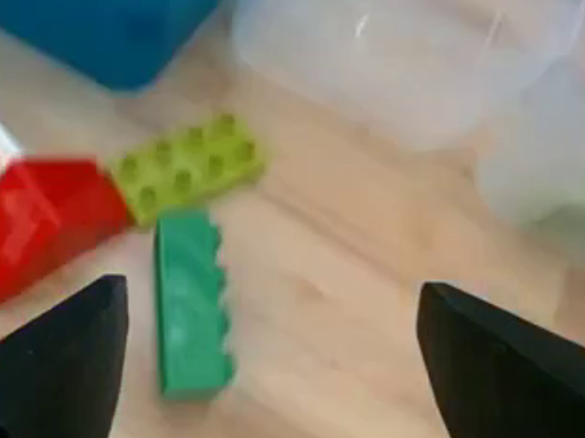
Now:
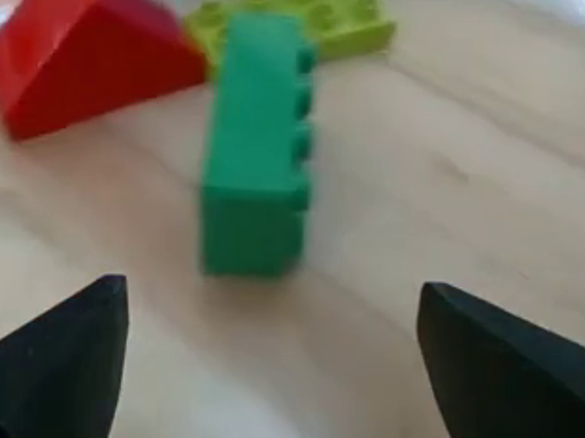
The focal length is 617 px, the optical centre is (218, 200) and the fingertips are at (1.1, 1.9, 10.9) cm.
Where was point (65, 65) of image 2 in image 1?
[34, 249]
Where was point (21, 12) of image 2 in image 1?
out of view
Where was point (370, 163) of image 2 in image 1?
[258, 291]
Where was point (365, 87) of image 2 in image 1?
[243, 216]
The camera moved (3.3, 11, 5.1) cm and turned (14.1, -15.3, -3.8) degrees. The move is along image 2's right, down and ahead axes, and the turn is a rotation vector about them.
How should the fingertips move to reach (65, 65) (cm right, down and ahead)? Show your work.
Same point in image 1: (34, 249)
Lens distortion: small
Corrected for the turn = (34, 249) rotated by (-14.1, 15.3, 3.8) degrees = (192, 396)
Disparity in y = 396 - 65 = 331 px
Pixels from centre = 396 - 200 = 196 px
Depth = (focal length * move down - pixels from centre * move ahead) / disparity = (617 * 11 - 196 * 5.1) / 331 = (6787 - 999.6) / 331 = 5787.4 / 331 = 17.5 cm
Right of the camera = (x - centre x) * depth / focal length = (65 - 218) * 17.5 / 617 = -4.3 cm
Down from the camera = (y - centre y) * depth / focal length = (65 - 200) * 17.5 / 617 = -3.8 cm
From the fingertips = (right, down, depth) - fingertips = (-4.3, -3.8, 17.5) - (1.1, 1.9, 10.9) = (-5.4, -5.7, 6.6) cm
Would the fingertips close on that exact spot? no
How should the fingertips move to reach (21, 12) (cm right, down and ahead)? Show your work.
Same point in image 1: out of view, so can't triangulate
Depth by eye ≈ 18.1 cm
Right of the camera = (x - centre x) * depth / focal length = (21 - 218) * 18.1 / 617 = -5.8 cm
Down from the camera = (y - centre y) * depth / focal length = (12 - 200) * 18.1 / 617 = -5.5 cm
From the fingertips = (right, down, depth) - fingertips = (-5.8, -5.5, 18.1) - (1.1, 1.9, 10.9) = (-6.9, -7.4, 7.2) cm
Would the fingertips close on that exact spot? no
